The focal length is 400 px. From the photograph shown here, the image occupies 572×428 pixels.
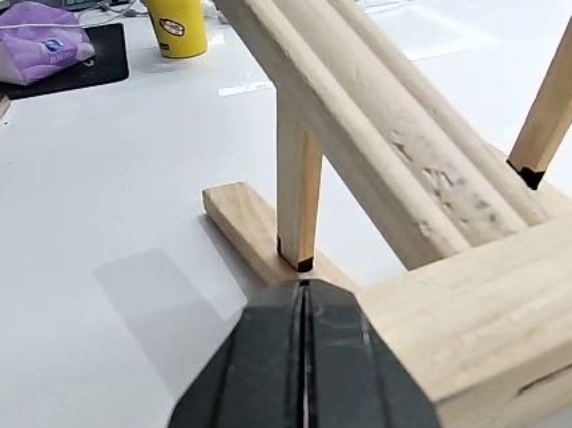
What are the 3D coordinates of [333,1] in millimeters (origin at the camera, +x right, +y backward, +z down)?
(19, -173, -84)

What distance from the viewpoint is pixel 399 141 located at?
0.131 meters

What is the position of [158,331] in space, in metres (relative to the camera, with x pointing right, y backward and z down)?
(-0.075, -0.234, 0.070)

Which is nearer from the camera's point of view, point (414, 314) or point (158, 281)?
point (414, 314)

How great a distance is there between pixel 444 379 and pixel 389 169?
65 mm

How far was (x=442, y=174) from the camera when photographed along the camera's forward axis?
126 mm

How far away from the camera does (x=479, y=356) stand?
0.083 meters

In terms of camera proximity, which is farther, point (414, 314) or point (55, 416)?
point (55, 416)

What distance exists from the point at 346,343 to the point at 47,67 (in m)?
0.629

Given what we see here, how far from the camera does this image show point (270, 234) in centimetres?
26.8

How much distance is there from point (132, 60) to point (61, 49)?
0.087 metres

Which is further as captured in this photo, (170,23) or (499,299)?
(170,23)

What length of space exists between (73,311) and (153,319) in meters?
0.053

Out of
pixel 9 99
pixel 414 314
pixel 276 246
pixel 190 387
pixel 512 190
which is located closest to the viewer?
pixel 190 387

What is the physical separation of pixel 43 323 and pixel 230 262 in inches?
4.70

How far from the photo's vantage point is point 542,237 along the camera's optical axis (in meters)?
0.104

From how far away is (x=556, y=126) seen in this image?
222 mm

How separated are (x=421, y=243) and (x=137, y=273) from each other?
216 millimetres

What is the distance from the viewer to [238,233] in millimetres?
274

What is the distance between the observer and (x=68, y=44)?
23.00 inches

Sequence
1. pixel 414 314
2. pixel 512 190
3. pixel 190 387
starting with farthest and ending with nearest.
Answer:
pixel 512 190 → pixel 414 314 → pixel 190 387

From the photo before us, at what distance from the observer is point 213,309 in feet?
0.804

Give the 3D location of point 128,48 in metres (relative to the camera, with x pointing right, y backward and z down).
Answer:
(-0.239, -0.662, -0.248)
